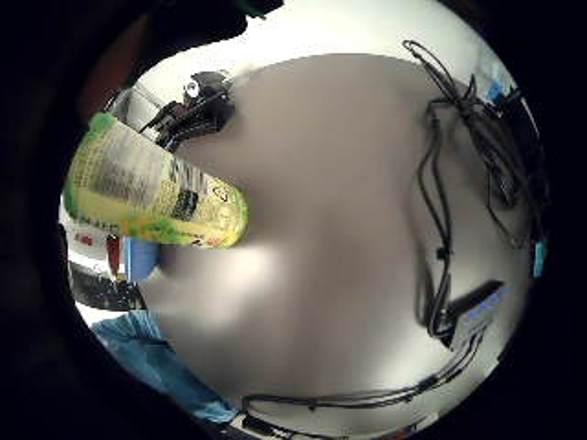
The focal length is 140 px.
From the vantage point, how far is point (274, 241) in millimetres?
129

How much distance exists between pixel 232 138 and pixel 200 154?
9.1cm

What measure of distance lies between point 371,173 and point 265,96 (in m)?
0.23

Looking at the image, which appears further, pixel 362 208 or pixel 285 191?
pixel 285 191

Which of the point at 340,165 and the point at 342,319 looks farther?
the point at 340,165

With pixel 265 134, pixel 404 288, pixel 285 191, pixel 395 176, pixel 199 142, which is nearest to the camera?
pixel 404 288

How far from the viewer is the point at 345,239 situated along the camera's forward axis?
0.350ft

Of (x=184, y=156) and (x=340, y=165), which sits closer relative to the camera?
(x=340, y=165)

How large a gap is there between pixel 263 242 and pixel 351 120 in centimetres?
16.2

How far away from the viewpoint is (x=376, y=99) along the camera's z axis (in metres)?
0.12

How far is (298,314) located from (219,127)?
0.29 meters

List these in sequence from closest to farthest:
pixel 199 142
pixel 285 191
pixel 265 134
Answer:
pixel 285 191 < pixel 265 134 < pixel 199 142

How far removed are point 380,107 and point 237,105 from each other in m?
0.26

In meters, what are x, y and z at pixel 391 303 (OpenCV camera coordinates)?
(0.073, 0.071, 0.081)

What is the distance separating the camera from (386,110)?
117 millimetres

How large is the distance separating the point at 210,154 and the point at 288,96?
167mm

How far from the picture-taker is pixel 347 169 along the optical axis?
0.12 m

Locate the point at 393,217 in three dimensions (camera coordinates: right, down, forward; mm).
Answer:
(76, 4, 97)

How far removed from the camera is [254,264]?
13.1 cm

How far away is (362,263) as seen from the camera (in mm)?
98

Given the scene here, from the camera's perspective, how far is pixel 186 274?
0.548 feet

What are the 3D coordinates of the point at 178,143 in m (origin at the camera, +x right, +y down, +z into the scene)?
(-0.348, -0.199, 0.293)

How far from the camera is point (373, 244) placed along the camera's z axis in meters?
0.10
